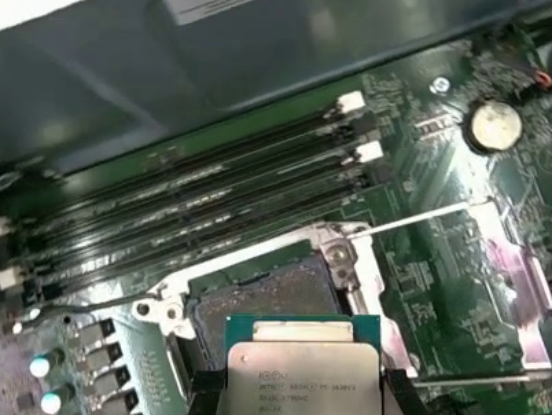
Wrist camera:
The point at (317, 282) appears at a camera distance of 220 millimeters.
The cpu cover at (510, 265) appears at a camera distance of 178 millimeters.
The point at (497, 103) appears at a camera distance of 219 millimeters.
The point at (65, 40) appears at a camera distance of 112 millimeters.
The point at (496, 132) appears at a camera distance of 218 millimeters.
